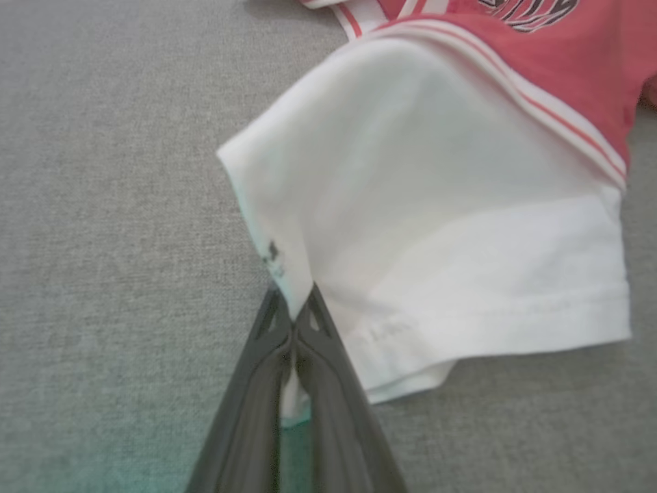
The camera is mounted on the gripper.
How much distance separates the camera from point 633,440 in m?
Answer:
approximately 0.091 m
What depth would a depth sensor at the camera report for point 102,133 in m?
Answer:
approximately 0.131 m
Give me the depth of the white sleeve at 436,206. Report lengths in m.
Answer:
approximately 0.107 m
